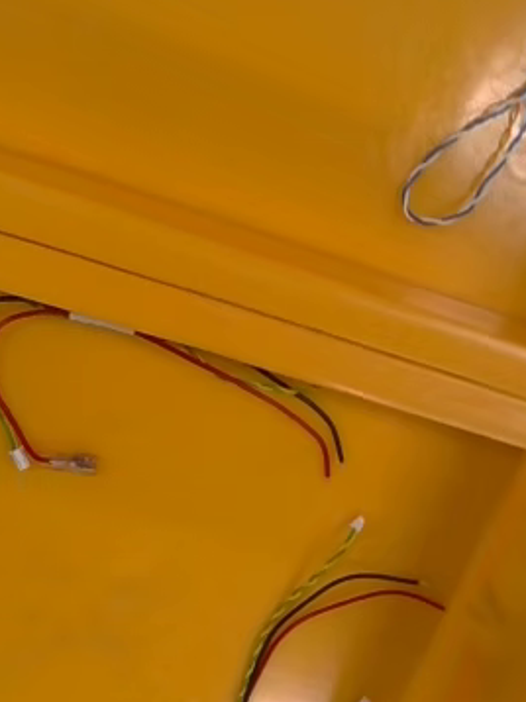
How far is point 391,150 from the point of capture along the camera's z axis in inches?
11.18

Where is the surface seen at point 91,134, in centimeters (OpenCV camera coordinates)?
(-5.8, -7.3, 26.5)

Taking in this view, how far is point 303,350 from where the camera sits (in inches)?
9.02

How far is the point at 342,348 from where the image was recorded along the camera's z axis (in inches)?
9.09

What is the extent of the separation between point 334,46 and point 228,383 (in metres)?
0.122

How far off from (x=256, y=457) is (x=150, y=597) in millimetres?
73

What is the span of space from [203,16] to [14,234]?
0.107 m

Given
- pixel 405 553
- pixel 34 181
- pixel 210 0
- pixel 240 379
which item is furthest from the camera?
pixel 405 553

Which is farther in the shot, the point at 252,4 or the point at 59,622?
the point at 59,622

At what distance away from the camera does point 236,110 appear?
272 mm

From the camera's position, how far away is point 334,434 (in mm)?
305

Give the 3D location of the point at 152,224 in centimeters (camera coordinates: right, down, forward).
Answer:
(-3.1, -3.5, 21.5)

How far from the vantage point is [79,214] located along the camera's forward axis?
20.9cm

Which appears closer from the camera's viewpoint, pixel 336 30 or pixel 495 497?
pixel 336 30

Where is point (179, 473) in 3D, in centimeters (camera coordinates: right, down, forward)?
(-3.3, 4.8, 29.8)

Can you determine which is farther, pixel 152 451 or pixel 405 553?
pixel 405 553

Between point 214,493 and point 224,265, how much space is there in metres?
0.116

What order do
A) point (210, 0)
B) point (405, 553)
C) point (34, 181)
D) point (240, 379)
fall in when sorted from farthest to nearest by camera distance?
point (405, 553)
point (240, 379)
point (210, 0)
point (34, 181)

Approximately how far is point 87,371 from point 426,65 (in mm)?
160

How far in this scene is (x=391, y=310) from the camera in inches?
9.12

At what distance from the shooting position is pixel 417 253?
294mm

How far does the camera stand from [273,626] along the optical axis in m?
0.321

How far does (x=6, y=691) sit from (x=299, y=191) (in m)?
0.234
